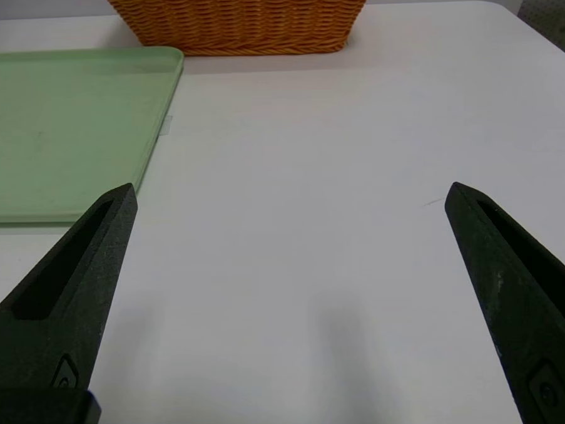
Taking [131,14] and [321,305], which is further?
[131,14]

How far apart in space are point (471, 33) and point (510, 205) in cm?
30.1

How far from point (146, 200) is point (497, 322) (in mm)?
234

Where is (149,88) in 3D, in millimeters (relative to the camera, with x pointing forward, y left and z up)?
(391, 131, 121)

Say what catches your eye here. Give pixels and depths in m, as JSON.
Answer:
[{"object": "orange basket", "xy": [233, 17], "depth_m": 0.408}]

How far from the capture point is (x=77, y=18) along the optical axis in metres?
0.56

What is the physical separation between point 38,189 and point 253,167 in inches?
6.21

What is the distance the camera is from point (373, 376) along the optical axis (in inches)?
7.37

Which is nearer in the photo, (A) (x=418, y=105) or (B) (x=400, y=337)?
(B) (x=400, y=337)

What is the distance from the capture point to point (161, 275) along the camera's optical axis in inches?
9.02

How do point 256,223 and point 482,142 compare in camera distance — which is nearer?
point 256,223

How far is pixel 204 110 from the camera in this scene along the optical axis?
364 mm

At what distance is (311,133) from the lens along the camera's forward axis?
1.098 ft

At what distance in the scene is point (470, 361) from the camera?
0.19m

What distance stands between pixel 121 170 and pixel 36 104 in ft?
0.50

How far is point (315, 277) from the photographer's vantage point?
22.9cm

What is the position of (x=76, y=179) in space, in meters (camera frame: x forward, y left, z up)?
(0.291, 0.153, 0.024)

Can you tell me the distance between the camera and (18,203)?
0.896 ft
